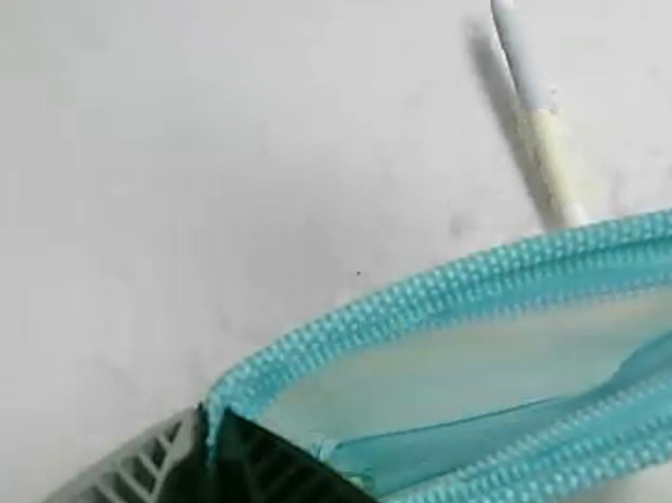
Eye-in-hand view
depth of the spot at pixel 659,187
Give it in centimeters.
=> 37.3 cm.
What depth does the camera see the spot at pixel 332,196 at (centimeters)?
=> 39.9 cm.
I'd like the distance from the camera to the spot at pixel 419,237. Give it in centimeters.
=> 38.0 cm.
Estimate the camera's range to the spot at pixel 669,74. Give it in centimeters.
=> 40.4 cm.
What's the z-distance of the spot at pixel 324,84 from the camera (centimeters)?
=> 43.8 cm.
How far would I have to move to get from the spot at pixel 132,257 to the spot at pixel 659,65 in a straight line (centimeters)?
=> 26.0 cm.
